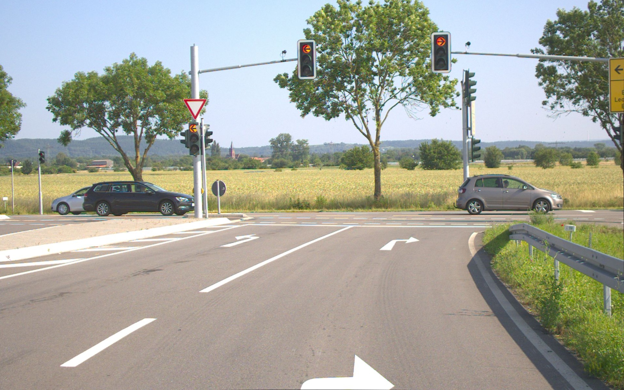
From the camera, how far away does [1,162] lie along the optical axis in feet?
224

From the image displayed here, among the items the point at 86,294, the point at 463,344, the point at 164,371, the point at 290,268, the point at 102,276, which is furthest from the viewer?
the point at 290,268

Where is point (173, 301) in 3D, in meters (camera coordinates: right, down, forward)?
(-1.67, 1.35, 13.65)

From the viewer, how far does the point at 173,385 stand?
803 cm

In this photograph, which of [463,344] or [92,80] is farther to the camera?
[92,80]

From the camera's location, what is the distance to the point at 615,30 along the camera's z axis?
59.4 metres

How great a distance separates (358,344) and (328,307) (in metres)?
3.00

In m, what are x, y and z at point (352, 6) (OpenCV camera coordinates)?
(2.41, -10.36, 63.02)

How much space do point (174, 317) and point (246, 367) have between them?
3.31m

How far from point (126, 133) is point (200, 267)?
1965 inches

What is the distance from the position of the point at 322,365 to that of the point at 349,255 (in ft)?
43.9

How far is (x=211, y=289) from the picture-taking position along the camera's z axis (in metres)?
15.3

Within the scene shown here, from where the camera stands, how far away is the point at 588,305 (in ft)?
40.8

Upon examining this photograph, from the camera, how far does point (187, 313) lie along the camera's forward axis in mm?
12449

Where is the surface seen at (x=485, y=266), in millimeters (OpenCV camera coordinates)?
(3147, 1352, 19947)

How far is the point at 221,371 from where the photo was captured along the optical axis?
8646mm

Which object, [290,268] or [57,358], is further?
[290,268]

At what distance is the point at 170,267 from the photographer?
1911cm

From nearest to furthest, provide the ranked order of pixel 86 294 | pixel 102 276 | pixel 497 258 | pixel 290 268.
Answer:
pixel 86 294, pixel 102 276, pixel 290 268, pixel 497 258

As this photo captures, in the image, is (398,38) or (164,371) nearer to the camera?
(164,371)

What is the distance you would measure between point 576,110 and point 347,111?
1407 cm

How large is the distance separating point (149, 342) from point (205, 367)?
1.53m

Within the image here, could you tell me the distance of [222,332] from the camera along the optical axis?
426 inches
